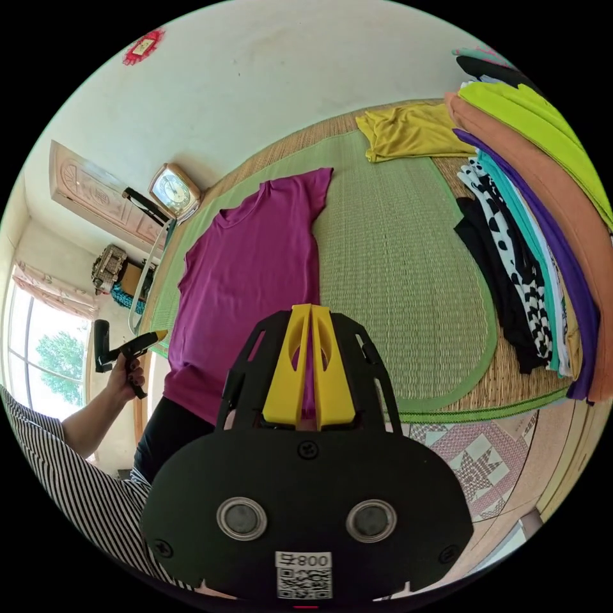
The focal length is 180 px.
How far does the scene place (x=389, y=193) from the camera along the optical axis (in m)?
0.262

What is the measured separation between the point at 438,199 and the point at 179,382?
61.3 centimetres

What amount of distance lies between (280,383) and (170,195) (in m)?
1.388

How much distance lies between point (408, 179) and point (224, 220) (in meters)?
0.558

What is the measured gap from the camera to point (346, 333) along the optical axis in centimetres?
9.3

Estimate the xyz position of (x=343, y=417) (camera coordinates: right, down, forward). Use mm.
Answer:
(14, 41, 58)

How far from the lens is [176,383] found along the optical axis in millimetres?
316

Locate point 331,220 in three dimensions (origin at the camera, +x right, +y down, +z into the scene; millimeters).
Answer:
(45, -158, 304)

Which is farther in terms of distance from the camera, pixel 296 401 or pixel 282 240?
pixel 282 240

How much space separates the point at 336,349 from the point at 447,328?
162 mm

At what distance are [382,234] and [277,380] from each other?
0.844 feet

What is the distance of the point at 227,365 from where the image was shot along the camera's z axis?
307 mm

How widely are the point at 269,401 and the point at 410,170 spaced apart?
417mm

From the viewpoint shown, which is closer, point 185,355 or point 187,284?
point 185,355

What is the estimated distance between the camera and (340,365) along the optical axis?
0.077 meters

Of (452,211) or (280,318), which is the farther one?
(452,211)

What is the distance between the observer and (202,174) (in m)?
0.781

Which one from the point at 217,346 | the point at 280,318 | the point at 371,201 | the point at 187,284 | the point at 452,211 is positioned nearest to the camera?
the point at 280,318

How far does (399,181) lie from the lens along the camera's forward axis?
0.845 ft

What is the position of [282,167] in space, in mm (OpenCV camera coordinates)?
(-83, -467, 496)

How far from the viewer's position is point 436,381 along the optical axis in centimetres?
15.0

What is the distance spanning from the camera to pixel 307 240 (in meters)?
0.299

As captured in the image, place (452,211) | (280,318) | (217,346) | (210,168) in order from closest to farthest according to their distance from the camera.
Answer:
(280,318) → (452,211) → (217,346) → (210,168)
